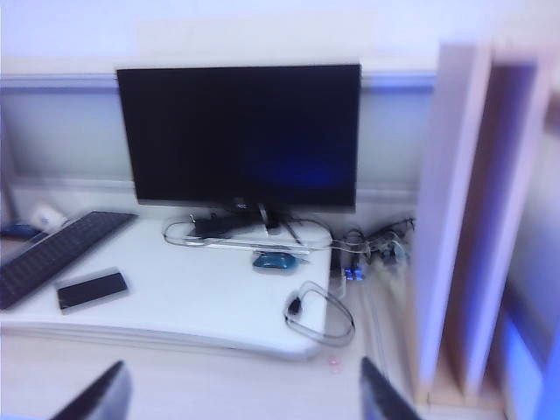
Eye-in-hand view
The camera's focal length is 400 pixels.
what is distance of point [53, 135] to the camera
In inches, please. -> Somewhere near 43 in.
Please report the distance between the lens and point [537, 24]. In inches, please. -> About 34 in.
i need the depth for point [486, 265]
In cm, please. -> 51 cm.
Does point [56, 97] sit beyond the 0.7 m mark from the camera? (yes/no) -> yes
